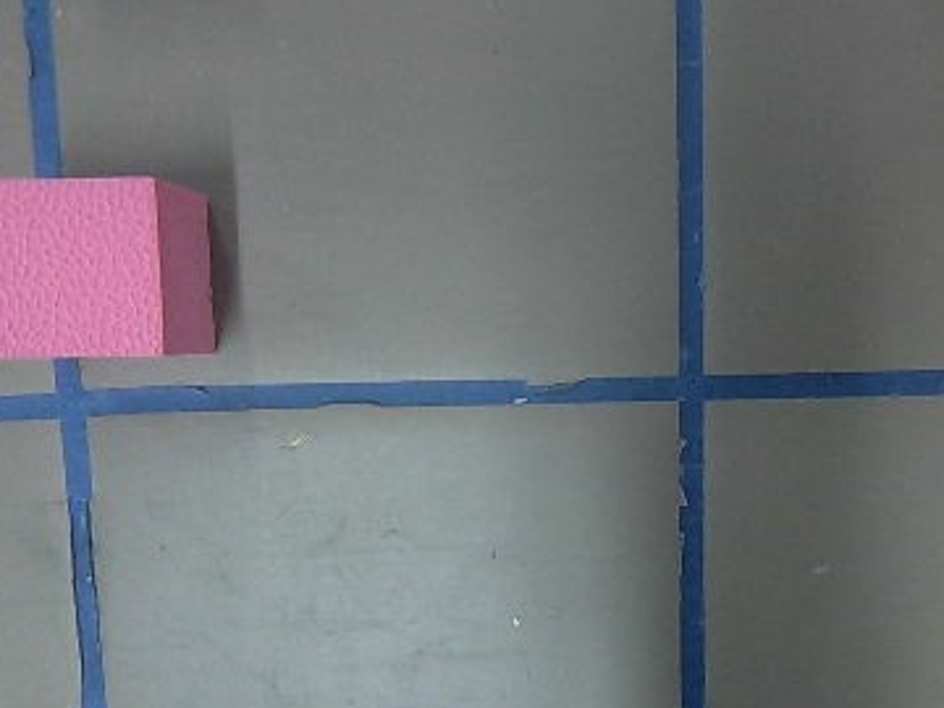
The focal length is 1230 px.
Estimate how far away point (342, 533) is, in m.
0.483
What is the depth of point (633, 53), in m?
0.458
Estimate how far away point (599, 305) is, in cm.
47.2
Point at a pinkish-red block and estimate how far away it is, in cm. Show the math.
Position in the image: (93, 260)
Edges: (92, 179), (96, 355)
Size in the image = sqrt((96 - 92)^2 + (355 - 179)^2) = 176 px
Actual size ≈ 5.8 cm
Depth = focal length * actual size / size in the image = 1230 * 5.8 / 176 = 40.5 cm
